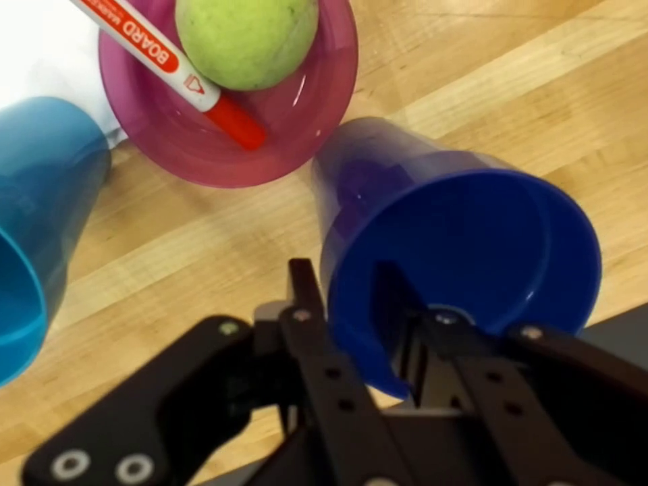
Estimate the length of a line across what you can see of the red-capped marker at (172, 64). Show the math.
Real size ≈ 1.6 cm
Edge pixels: (160, 79), (183, 53)
Size in pixels = sqrt((183 - 160)^2 + (79 - 53)^2) = 35 px
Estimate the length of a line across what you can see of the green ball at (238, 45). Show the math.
Real size ≈ 5.6 cm
Edge pixels: (182, 45), (310, 45)
Size in pixels = 310 - 182 = 128 px
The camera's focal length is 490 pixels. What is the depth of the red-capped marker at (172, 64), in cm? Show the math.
Depth = focal length * real size / size in pixels = 490 * 1.6 / 35 = 22.4 cm
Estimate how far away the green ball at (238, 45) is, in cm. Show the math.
Depth = focal length * real size / size in pixels = 490 * 5.6 / 128 = 21.4 cm
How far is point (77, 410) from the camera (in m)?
0.371
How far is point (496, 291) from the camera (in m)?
0.195
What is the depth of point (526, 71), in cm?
27.2
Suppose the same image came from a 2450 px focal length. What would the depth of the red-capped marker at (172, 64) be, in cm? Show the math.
Depth = focal length * real size / size in pixels = 2450 * 1.6 / 35 = 112.0 cm
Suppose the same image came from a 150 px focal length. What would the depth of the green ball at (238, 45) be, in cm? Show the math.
Depth = focal length * real size / size in pixels = 150 * 5.6 / 128 = 6.6 cm
